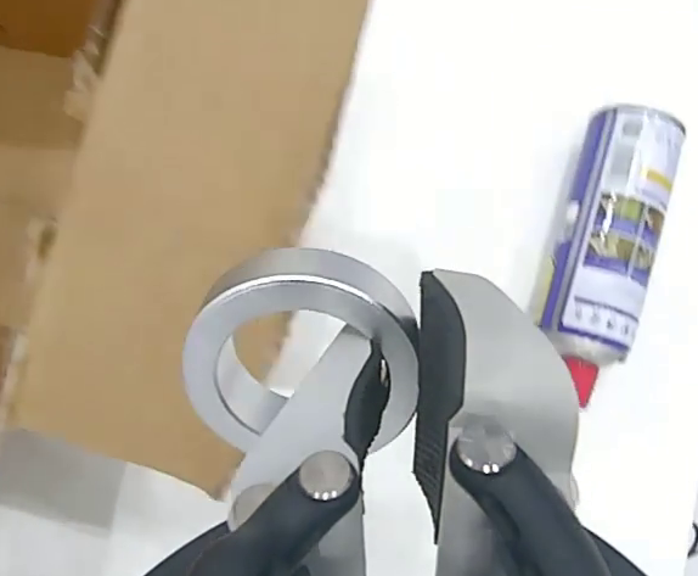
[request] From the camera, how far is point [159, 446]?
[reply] 248mm
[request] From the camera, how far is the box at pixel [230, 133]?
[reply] 251mm
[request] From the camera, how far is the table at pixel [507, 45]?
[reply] 436mm
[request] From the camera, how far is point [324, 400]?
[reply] 110mm
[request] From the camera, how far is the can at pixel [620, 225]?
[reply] 356mm
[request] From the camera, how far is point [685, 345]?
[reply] 399mm
